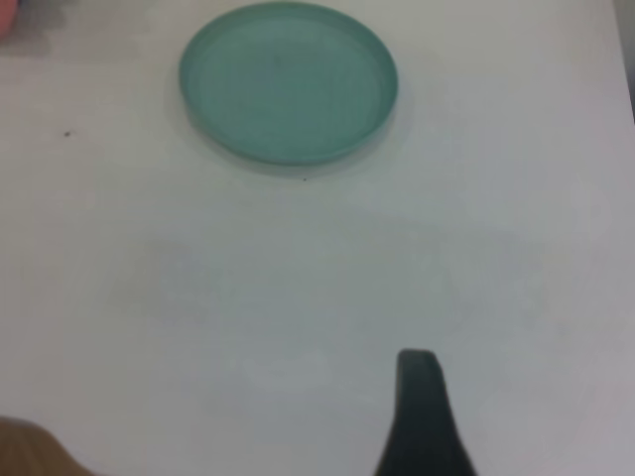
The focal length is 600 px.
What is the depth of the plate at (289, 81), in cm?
56.4
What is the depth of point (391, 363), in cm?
44.8
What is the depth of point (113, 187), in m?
0.51
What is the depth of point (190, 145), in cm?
54.0
